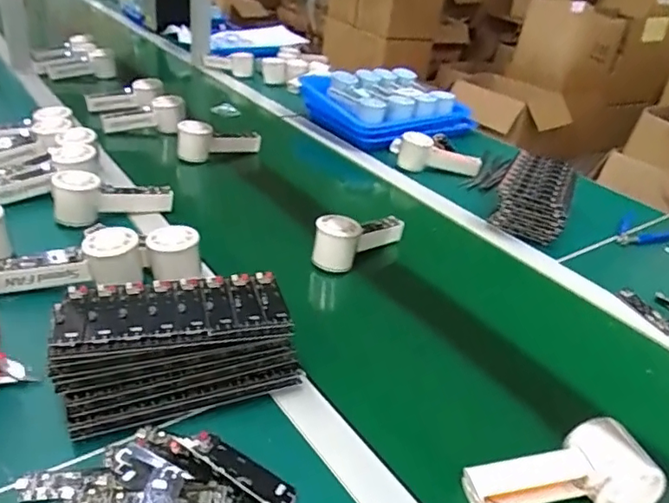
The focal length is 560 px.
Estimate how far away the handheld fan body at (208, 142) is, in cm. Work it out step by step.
Opposite edges: (176, 141), (260, 143)
Actual size ~ 14.8 cm
Size in the image = sqrt((260 - 176)**2 + (143 - 141)**2) = 84 px
Distance from the camera = focal length * actual size / size in the image = 560 * 14.8 / 84 = 98.7 cm
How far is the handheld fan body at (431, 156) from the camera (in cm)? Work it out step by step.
Opposite edges: (398, 150), (482, 162)
Actual size ~ 16.0 cm
Size in the image = sqrt((482 - 398)**2 + (162 - 150)**2) = 85 px
Distance from the camera = focal length * actual size / size in the image = 560 * 16.0 / 85 = 105.4 cm
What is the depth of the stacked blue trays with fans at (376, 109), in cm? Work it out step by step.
Opposite edges: (309, 117), (469, 108)
Actual size ~ 35.4 cm
Size in the image = sqrt((469 - 309)**2 + (117 - 108)**2) = 160 px
Distance from the camera = focal length * actual size / size in the image = 560 * 35.4 / 160 = 123.9 cm
